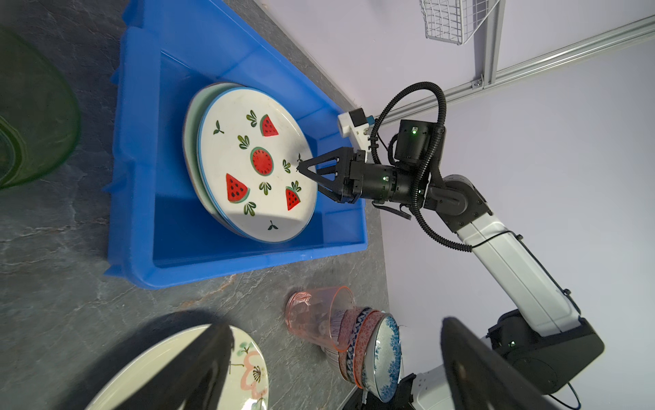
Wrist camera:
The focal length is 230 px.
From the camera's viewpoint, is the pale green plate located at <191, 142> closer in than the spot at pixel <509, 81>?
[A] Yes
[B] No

[A]

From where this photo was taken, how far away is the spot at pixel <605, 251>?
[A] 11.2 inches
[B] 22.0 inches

[B]

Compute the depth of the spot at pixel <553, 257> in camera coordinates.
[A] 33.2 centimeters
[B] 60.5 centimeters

[B]

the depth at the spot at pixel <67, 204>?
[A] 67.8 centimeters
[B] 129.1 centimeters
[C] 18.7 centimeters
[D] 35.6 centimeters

[C]

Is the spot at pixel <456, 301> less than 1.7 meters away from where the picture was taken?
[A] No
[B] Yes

[B]

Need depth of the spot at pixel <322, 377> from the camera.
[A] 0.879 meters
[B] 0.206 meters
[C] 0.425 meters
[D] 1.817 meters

[C]

